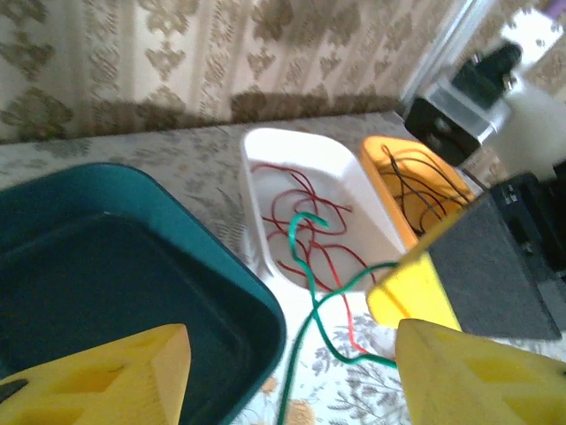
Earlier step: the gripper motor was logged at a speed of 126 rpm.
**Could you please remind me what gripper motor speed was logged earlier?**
The gripper motor speed was logged at 126 rpm.

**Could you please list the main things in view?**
Three containers, coloured cords, robotic grippers, patterned wall and tabletop

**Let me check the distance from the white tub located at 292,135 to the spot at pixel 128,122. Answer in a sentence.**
The vector from the white tub located at 292,135 to the spot at pixel 128,122 has a length of 218 millimetres.

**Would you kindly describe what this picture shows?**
Yellow gripper fingers are seen close up near a green cord, with containers, some holding cords, on a floral-patterned surface and another robotic gripper at the right.

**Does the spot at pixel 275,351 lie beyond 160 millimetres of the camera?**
Yes.

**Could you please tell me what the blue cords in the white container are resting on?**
The cords in the white container are red, not blue; they rest on its bottom.

